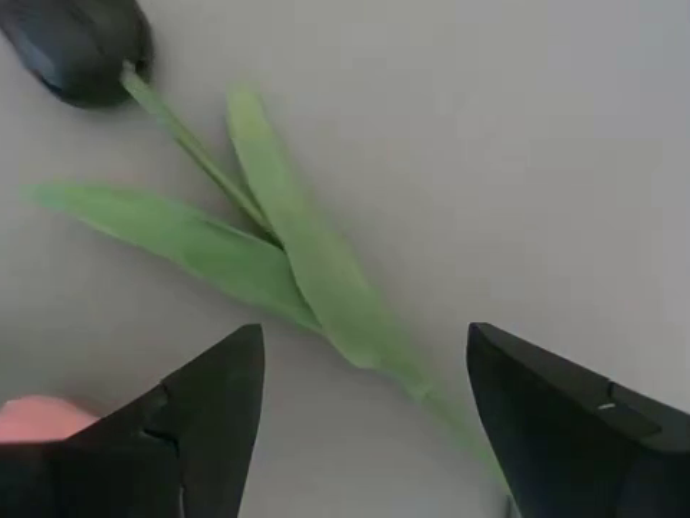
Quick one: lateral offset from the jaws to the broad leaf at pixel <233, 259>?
3.3 cm to the left

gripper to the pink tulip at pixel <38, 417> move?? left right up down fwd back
7.7 cm to the left / 1.7 cm down / 0.7 cm back

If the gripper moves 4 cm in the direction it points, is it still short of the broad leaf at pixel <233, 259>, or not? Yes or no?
no

